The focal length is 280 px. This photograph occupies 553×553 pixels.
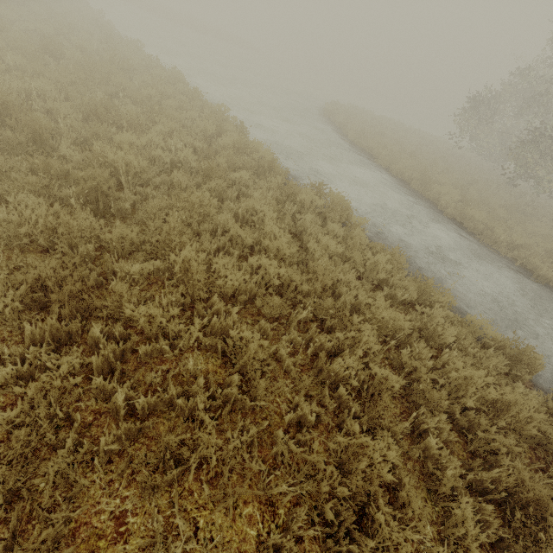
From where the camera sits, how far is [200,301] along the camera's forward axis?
4066 millimetres

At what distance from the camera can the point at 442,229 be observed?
10250 mm

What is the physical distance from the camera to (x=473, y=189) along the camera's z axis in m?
14.5

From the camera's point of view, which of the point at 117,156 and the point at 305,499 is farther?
the point at 117,156

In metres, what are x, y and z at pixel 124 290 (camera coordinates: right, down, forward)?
(-1.72, 0.16, 3.14)

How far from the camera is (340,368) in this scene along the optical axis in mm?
3490

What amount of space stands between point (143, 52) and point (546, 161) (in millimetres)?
20789

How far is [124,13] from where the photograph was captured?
93.1 ft

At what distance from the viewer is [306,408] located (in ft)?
10.1

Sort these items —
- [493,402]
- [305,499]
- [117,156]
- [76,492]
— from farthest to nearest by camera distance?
[117,156], [493,402], [305,499], [76,492]

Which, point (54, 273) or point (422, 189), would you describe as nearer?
point (54, 273)

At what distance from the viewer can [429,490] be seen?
10.3 feet

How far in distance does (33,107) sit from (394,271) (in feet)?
28.7

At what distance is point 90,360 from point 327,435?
268 centimetres

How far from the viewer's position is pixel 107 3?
29.1m

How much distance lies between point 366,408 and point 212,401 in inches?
72.9

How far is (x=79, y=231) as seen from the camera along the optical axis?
381 centimetres

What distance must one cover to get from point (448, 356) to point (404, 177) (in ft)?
37.9

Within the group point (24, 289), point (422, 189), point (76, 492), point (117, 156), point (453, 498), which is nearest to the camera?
point (76, 492)

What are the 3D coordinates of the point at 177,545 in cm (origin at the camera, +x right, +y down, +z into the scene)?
(-72, 196, 201)

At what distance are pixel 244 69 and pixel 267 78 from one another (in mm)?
2321

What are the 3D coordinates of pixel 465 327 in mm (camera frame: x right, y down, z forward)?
(3630, 989, 5316)
